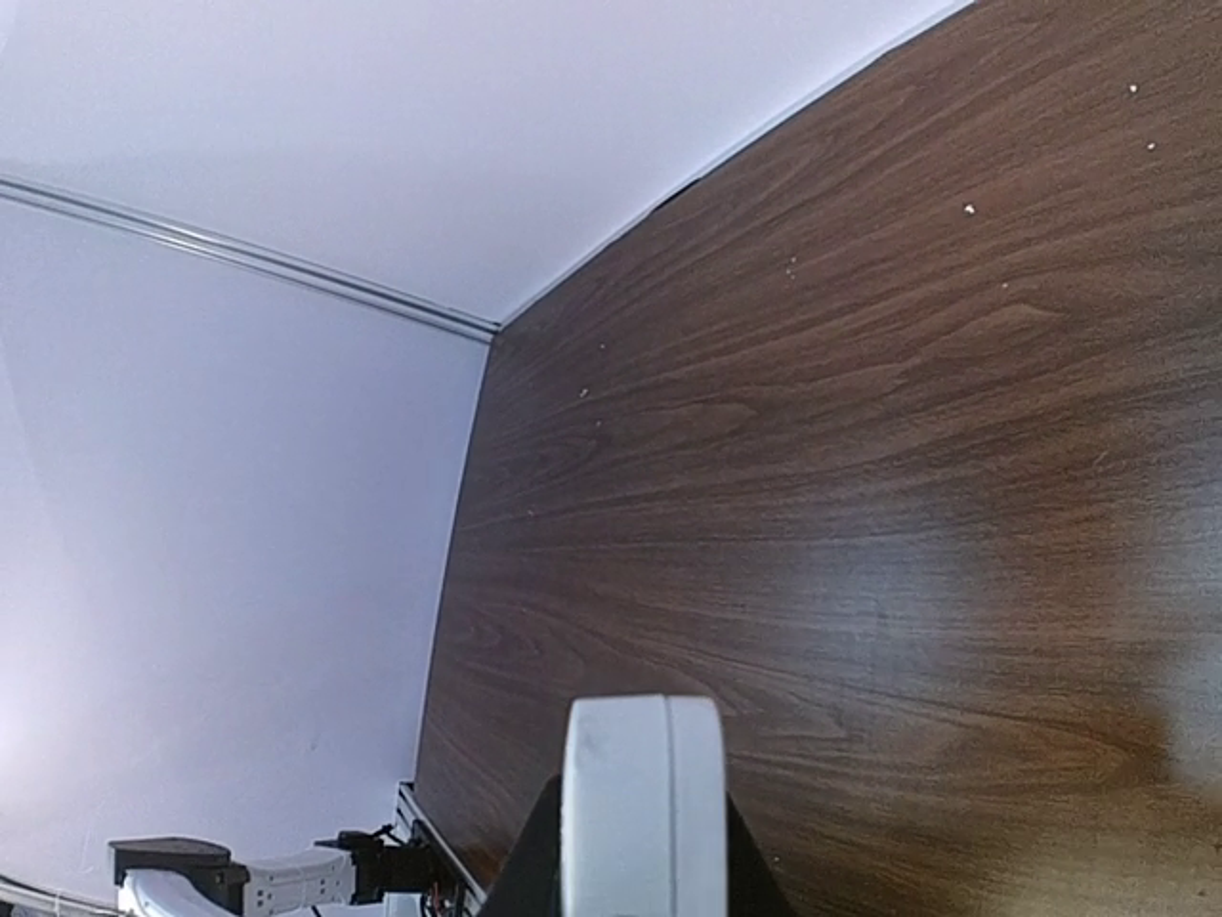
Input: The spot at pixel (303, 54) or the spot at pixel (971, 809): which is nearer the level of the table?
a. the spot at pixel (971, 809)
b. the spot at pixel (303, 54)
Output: a
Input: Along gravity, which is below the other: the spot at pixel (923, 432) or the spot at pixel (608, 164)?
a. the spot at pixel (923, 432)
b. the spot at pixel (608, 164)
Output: a
